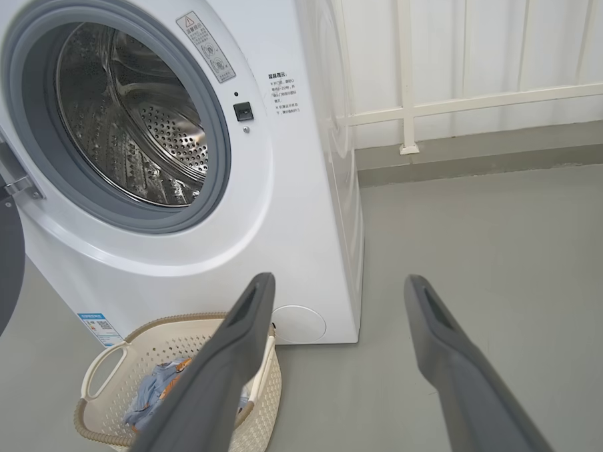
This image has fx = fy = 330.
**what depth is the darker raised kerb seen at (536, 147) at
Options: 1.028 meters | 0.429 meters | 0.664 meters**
1.028 meters

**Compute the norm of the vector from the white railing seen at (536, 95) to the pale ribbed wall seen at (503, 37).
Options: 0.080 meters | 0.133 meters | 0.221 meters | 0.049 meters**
0.221 meters

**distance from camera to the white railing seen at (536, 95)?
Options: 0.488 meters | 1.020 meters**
1.020 meters

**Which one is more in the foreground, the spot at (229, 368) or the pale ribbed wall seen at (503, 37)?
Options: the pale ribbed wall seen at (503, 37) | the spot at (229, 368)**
the spot at (229, 368)

